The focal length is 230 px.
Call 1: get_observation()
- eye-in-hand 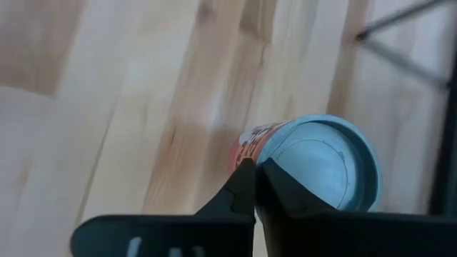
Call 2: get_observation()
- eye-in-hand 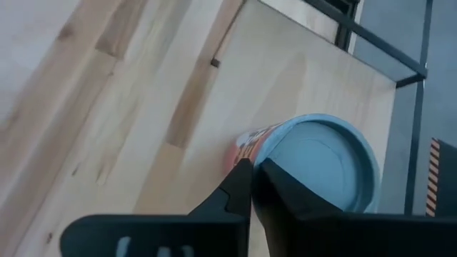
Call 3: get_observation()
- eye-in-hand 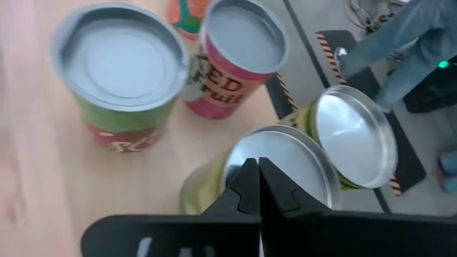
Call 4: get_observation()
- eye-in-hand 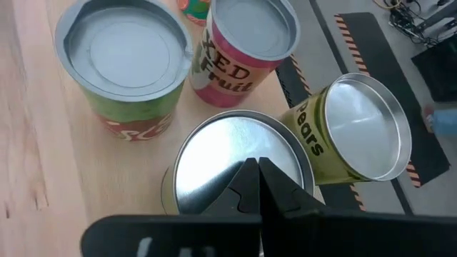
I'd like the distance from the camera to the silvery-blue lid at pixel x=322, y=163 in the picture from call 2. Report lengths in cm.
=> 12.3 centimeters
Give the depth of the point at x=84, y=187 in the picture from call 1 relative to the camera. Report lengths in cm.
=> 18.5 centimeters
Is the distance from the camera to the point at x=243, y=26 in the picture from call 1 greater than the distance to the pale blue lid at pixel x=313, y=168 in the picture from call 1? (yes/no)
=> yes
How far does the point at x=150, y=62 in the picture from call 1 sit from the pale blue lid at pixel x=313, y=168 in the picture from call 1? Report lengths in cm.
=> 16.3 centimeters
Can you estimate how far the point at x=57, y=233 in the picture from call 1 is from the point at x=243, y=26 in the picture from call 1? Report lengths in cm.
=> 24.7 centimeters
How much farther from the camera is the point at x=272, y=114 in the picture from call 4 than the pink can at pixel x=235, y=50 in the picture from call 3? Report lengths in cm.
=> 7.8 centimeters
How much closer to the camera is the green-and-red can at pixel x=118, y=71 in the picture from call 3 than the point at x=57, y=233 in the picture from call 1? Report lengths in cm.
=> 5.8 centimeters
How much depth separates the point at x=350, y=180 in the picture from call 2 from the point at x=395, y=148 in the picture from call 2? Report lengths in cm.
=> 140.4 centimeters
